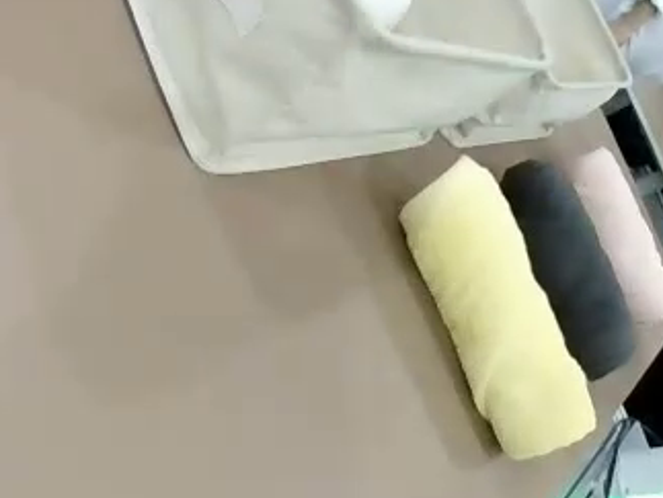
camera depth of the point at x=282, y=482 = 38.1 cm
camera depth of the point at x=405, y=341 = 50.8 cm
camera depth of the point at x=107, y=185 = 37.6 cm
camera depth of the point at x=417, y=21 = 63.0 cm
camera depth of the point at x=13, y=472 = 28.0 cm
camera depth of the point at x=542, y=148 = 85.4 cm
